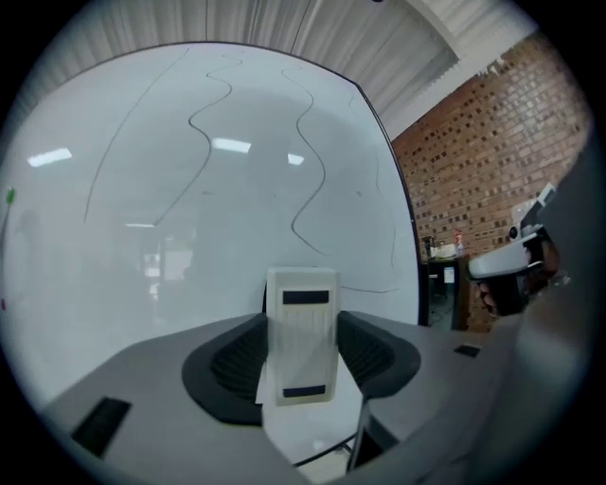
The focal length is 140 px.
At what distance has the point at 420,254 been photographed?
0.25m

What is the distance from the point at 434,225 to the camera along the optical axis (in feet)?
3.59

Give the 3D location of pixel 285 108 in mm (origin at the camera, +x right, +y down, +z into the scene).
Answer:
(-25, -194, 166)

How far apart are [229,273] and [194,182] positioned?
0.09 m

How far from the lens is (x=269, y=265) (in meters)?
0.12

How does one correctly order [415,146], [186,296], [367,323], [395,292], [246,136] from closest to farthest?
[367,323]
[186,296]
[246,136]
[395,292]
[415,146]

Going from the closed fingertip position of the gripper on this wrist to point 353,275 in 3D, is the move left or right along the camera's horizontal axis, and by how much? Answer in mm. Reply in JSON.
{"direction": "right", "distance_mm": 53}

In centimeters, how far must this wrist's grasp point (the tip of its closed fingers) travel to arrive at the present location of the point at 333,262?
5.7

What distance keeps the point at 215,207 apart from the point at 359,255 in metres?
0.17

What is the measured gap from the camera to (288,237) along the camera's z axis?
0.14 m

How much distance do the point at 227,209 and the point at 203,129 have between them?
0.10 metres

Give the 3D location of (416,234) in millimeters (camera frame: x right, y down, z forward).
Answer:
(236, -11, 252)

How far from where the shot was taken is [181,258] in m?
0.09

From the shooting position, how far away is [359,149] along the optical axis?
0.22 metres

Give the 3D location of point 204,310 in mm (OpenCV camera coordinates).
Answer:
(-79, 56, 94)

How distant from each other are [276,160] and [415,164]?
1822 mm

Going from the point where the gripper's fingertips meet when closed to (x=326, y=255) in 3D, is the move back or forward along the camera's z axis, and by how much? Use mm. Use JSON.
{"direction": "forward", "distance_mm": 40}

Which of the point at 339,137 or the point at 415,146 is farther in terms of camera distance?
the point at 415,146

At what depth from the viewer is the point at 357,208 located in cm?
18.3

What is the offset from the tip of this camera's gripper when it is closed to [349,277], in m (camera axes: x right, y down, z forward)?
(0.047, -0.010, 0.049)

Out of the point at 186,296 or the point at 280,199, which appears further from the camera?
the point at 280,199

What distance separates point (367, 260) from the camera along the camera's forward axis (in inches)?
6.93

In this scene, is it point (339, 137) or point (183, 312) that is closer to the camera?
point (183, 312)

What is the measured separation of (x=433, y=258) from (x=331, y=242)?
128.8cm

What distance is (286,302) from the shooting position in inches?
3.47

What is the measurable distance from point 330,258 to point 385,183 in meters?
0.19

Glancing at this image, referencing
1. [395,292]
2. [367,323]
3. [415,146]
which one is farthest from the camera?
[415,146]
